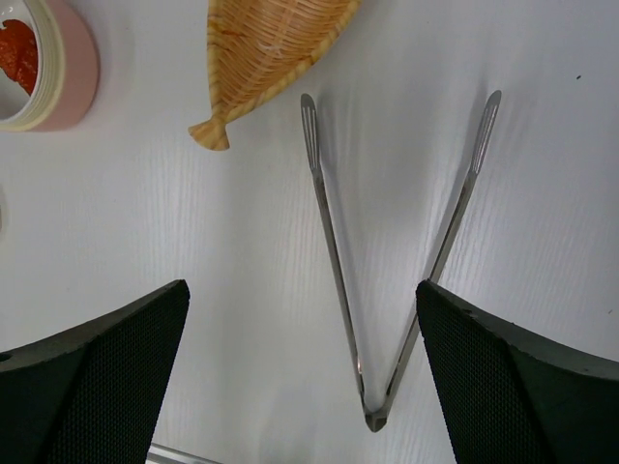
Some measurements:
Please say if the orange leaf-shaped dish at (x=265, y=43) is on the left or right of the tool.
left
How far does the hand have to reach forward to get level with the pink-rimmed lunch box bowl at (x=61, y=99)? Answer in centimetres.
19.1 cm
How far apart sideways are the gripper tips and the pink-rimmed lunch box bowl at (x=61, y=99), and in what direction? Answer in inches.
7.5 in to the left
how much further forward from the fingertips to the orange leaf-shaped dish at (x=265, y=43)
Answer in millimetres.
209 mm
